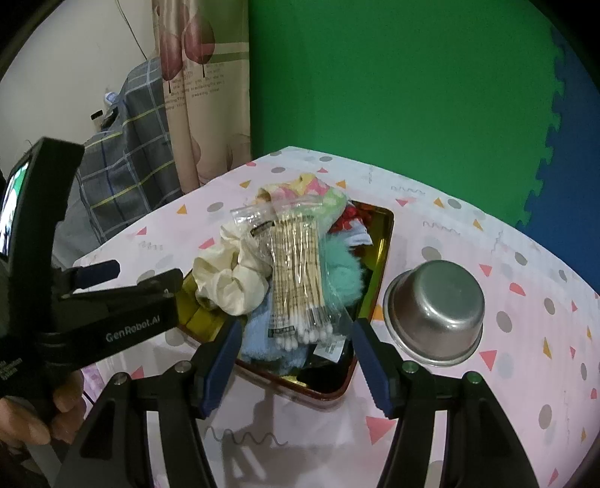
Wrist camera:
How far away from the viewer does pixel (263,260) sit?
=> The estimated depth of pixel (263,260) from the camera is 19.5 centimeters.
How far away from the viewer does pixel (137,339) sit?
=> The estimated depth of pixel (137,339) from the camera is 8.9 centimeters.
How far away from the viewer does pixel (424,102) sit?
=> The estimated depth of pixel (424,102) from the camera is 32.0 centimeters.
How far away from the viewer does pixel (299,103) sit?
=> The estimated depth of pixel (299,103) from the camera is 51.3 centimeters.
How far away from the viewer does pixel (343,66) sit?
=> The estimated depth of pixel (343,66) from the camera is 37.5 centimeters.
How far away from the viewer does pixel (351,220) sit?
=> The estimated depth of pixel (351,220) from the camera is 25.7 centimeters.
